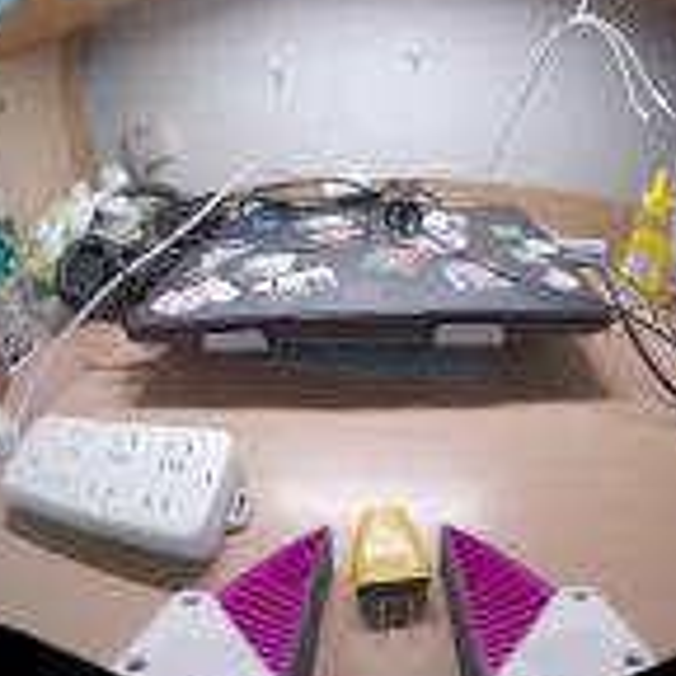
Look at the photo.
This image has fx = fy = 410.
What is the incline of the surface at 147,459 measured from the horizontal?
0 degrees
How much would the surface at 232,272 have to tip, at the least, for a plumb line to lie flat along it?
90 degrees
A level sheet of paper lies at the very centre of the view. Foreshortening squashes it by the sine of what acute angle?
34 degrees
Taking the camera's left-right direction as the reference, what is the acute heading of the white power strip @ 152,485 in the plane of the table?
6 degrees
